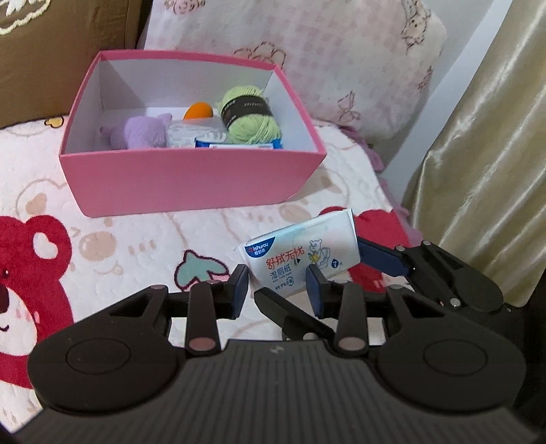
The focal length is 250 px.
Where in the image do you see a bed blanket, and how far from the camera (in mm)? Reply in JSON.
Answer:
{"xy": [119, 239], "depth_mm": 251}

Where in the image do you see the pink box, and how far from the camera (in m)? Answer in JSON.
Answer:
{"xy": [191, 191], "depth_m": 0.270}

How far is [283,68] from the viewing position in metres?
0.393

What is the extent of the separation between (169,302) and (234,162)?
0.595 feet

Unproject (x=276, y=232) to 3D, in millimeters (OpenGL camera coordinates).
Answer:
(0, -13, -153)

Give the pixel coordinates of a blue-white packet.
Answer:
[239, 145]

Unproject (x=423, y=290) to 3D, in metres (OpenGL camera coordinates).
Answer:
(0.095, -0.051, -0.139)

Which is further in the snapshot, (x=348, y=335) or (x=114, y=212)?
(x=114, y=212)

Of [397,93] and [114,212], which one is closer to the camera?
[114,212]

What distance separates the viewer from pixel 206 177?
25.7 centimetres

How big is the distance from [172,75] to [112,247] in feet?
0.863

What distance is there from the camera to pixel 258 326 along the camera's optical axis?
0.849 feet

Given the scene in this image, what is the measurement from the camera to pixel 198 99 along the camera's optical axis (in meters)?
0.386

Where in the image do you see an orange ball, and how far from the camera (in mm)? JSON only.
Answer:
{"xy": [199, 111], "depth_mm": 353}

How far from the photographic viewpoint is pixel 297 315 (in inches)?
4.62

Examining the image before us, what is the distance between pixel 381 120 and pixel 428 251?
0.467m

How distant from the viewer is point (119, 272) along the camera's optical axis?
233 millimetres

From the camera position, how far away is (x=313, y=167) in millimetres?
305

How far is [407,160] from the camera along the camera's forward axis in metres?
0.878

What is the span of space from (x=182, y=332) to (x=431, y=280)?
8.99 inches

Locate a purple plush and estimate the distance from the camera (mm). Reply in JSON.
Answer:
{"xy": [143, 131], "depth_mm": 288}

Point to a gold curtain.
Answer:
(494, 153)

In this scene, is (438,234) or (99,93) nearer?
(99,93)
